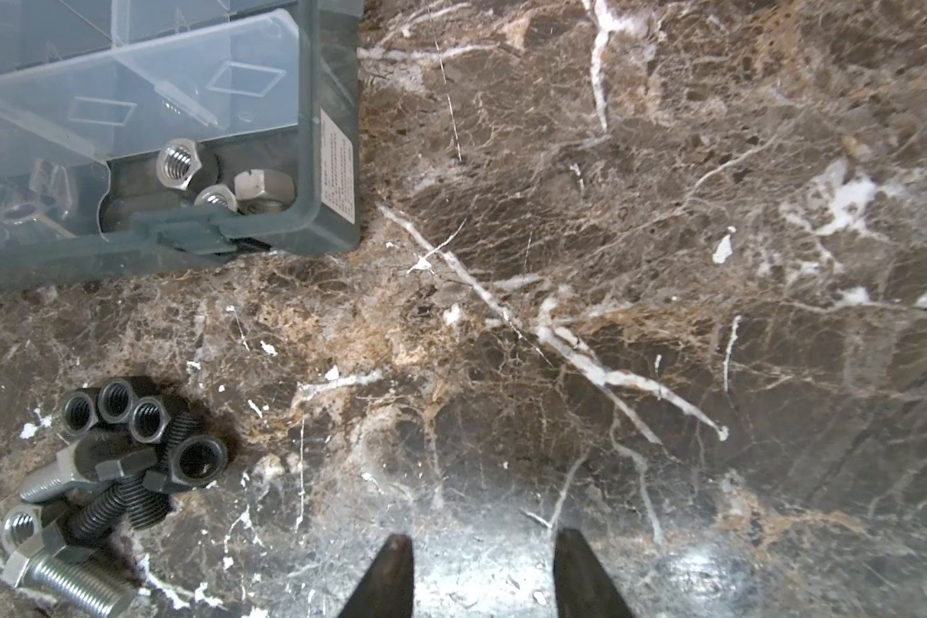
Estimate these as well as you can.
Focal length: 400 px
To bring the hex nut at (184, 163) over to the round silver nut at (26, 517), does the robot need to move it down or up in the image?

down

Relative to the round silver nut at (26, 517), is the gripper positioned on the left or the right in this image?

right

Determine whether the hex nut at (184, 163) lies to the left or right of the gripper fingers in image coordinates.

left

Would a 0.2m forward shift leave the gripper's fingertips short of the hex nut at (184, 163)?

nope

